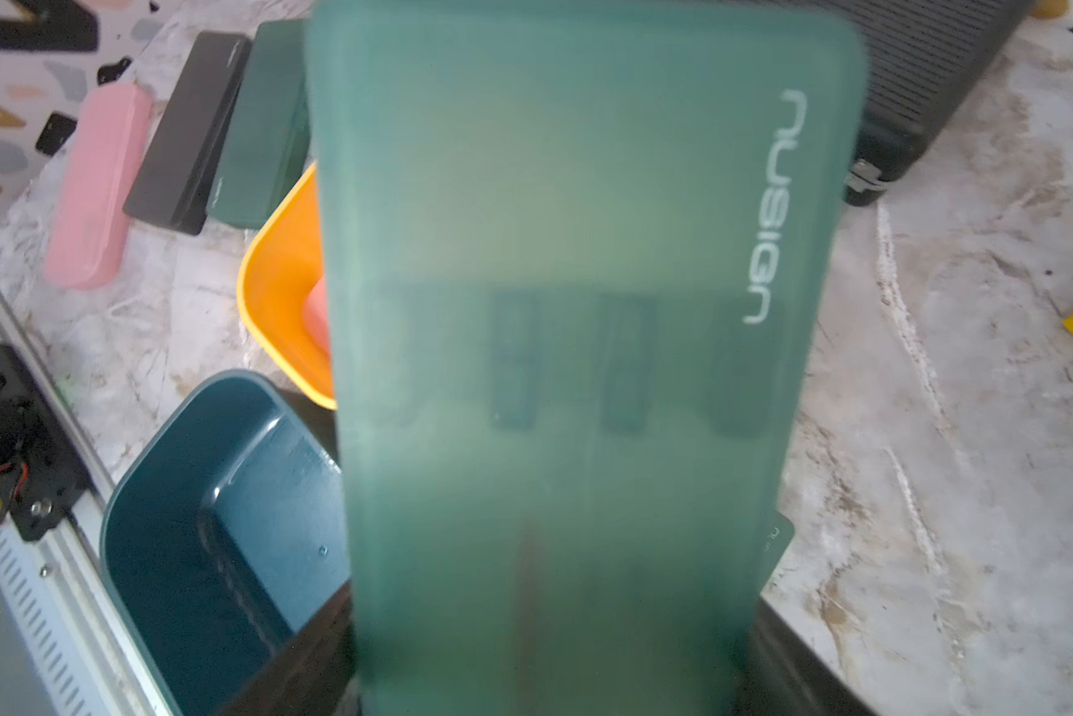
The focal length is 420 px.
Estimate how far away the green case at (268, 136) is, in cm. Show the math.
Actual span ≈ 20.2 cm
Endpoints: (244, 227), (300, 20)
Span in pixels = √((300 - 244)² + (227 - 20)²) = 214 px
Distance = focal length · actual span / span in pixels = 420 · 20.2 / 214 = 39.6 cm
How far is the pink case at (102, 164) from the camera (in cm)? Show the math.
Actual span ≈ 22.1 cm
Endpoints: (77, 287), (120, 83)
Span in pixels = √((120 - 77)² + (287 - 83)²) = 208 px
Distance = focal length · actual span / span in pixels = 420 · 22.1 / 208 = 44.6 cm
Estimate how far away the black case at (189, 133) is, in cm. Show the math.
Actual span ≈ 19.8 cm
Endpoints: (159, 225), (224, 33)
Span in pixels = √((224 - 159)² + (225 - 33)²) = 203 px
Distance = focal length · actual span / span in pixels = 420 · 19.8 / 203 = 41.0 cm
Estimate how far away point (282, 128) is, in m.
0.38
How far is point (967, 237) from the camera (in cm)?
27.2
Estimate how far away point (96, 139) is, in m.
0.45
